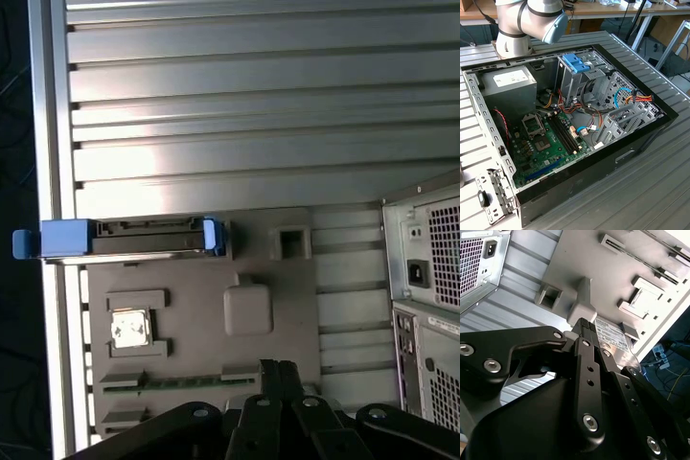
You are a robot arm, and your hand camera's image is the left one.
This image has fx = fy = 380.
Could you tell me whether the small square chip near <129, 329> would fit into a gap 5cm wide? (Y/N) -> Y
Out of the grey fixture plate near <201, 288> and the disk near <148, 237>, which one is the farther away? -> In this photo, of the grey fixture plate near <201, 288> and the disk near <148, 237>, the more distant one is the grey fixture plate.
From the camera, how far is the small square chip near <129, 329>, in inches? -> Measured from the camera, the small square chip near <129, 329> is 13.8in away.
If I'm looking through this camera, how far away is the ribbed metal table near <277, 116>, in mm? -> The ribbed metal table near <277, 116> is at a depth of 378mm.
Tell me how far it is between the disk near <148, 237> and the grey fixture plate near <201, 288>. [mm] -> The estimated distance from the grey fixture plate near <201, 288> to the disk near <148, 237> is 156mm.
